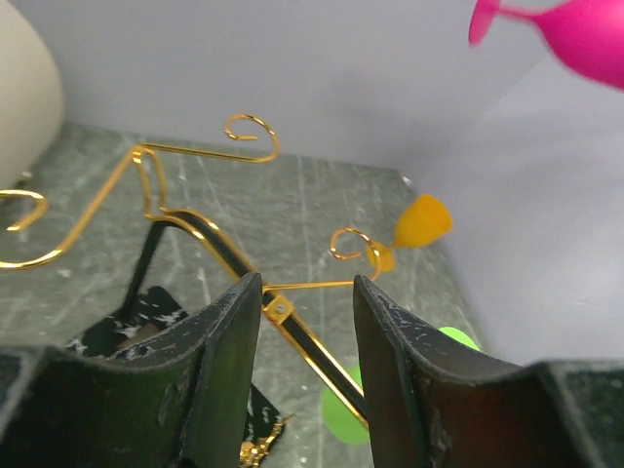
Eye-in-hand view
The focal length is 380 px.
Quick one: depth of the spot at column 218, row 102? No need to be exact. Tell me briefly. It's 673 millimetres away.
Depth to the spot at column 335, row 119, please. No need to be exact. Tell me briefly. That's 793 millimetres.
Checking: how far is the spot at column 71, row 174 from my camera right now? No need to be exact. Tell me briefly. Maybe 566 millimetres.
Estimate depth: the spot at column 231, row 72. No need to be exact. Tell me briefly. About 625 millimetres from the camera.
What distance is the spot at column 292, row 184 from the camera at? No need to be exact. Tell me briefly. Maybe 801 millimetres.
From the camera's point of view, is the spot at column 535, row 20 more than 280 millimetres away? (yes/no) yes
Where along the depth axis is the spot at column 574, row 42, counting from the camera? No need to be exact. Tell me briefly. It's about 353 millimetres away.
